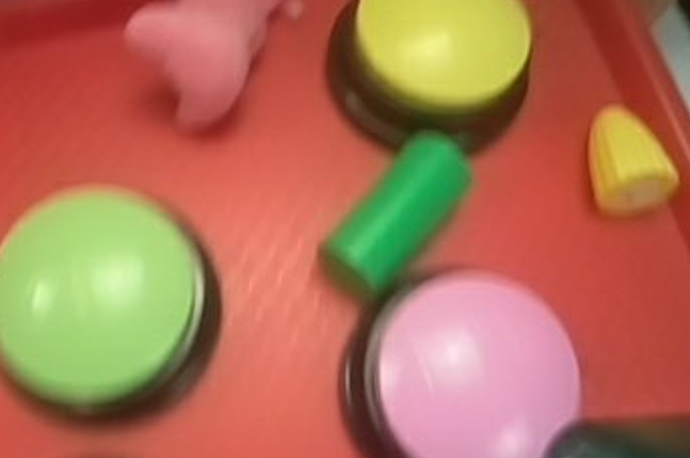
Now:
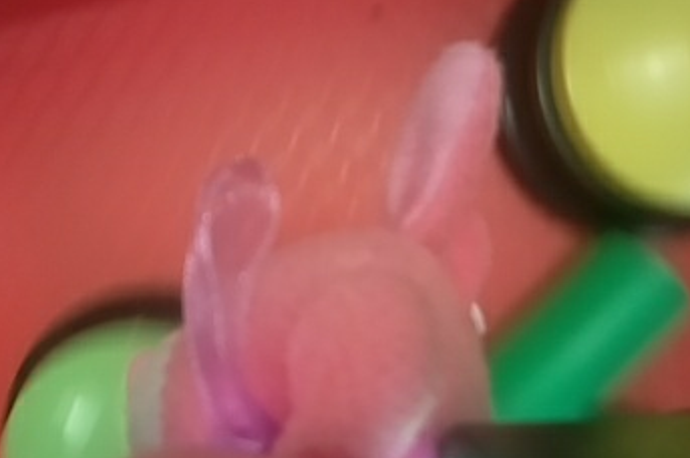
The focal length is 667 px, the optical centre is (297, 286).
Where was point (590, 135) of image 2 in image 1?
[380, 62]
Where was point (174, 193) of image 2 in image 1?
[121, 140]
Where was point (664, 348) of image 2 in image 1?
[472, 227]
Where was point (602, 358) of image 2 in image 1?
[413, 203]
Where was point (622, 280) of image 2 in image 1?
[419, 153]
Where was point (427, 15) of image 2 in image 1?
[285, 31]
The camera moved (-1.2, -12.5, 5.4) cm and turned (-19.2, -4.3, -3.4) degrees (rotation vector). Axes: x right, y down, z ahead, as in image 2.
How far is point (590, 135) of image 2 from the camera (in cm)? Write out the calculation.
Match in image 1: (380, 62)
Lens distortion: small
Corrected for the turn = (380, 62) rotated by (19.2, 4.3, 3.4) degrees = (477, -228)
Parallax in y = -228 - 135 = -363 px
Pixels from centre = -228 - 286 = -514 px
Depth = (focal length * move down - pixels from centre * move ahead) / parallax = (667 * (-12.5) - (-514) * 5.4) / (-363) = (-8337.5 - (-2775.6)) / (-363) = -5561.9 / (-363) = 15.3 cm
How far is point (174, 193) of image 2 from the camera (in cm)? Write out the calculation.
Match in image 1: (121, 140)
Lens distortion: small
Corrected for the turn = (121, 140) rotated by (19.2, 4.3, 3.4) degrees = (170, -129)
Parallax in y = -129 - 193 = -322 px
Pixels from centre = -129 - 286 = -415 px
Depth = (focal length * move down - pixels from centre * move ahead) / parallax = (667 * (-12.5) - (-415) * 5.4) / (-322) = (-8337.5 - (-2241)) / (-322) = -6096.5 / (-322) = 18.9 cm
